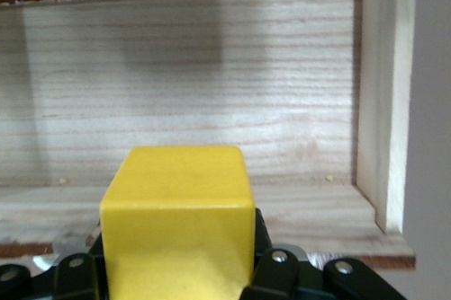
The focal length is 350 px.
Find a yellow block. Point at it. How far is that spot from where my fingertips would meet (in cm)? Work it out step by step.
Where the fingertips would meet: at (186, 225), depth ≈ 16.4 cm
Yellow block: at (177, 206), depth ≈ 11.2 cm
Forward = object depth - fingertip depth = 11.2 - 16.4 = -5.2 cm
Right of the fingertips ≈ 0.1 cm
Down from the fingertips ≈ -2.5 cm
Distance = sqrt(forward^2 + right^2 + down^2) = sqrt((-5.2)^2 + 0.1^2 + (-2.5)^2) = 5.8 cm
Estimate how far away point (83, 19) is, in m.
0.254
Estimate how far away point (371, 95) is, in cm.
22.6
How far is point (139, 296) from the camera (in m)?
0.118
